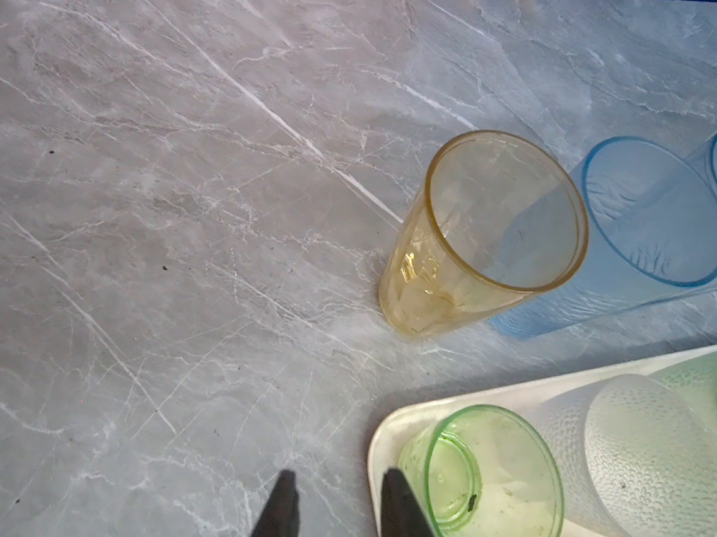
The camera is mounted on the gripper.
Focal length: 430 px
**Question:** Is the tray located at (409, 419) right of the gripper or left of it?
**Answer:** Right

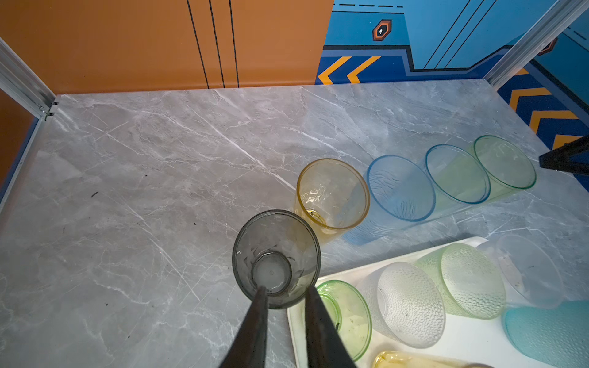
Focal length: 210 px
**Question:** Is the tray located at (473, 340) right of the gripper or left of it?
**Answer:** Right

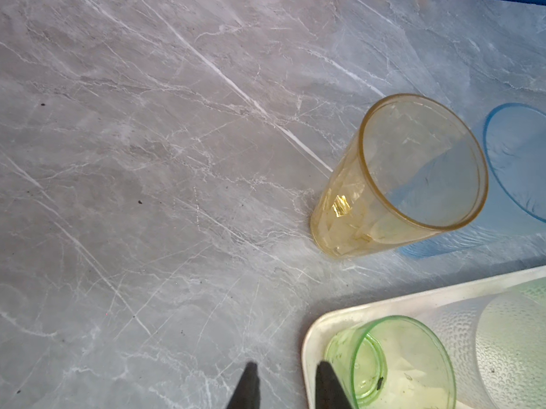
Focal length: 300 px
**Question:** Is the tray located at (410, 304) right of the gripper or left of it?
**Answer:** Right

